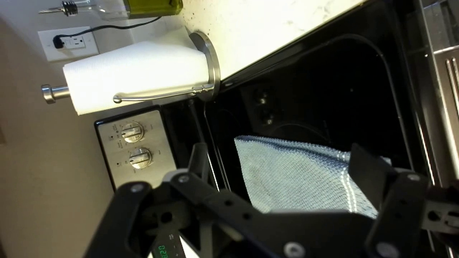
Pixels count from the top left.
**How about the paper towel roll, does it exceed 2 inches across? Reply YES or NO.**
YES

**So how long's the paper towel roll?**
11.6 inches

**Work out how far the paper towel roll is from the camera's viewpoint.**
21.6 inches

